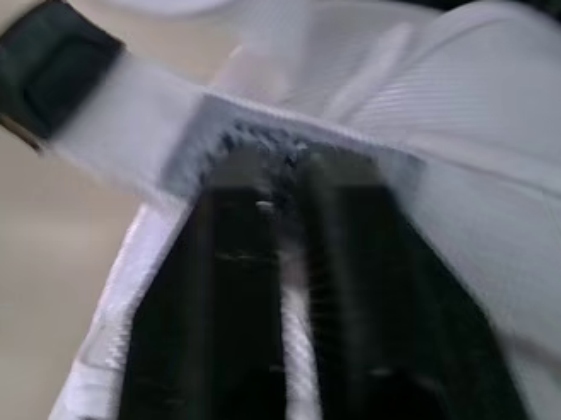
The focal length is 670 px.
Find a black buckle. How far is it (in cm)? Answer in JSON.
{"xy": [53, 57], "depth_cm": 10.3}
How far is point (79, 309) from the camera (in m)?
0.121
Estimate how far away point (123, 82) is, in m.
0.106
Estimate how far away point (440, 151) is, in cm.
10.4
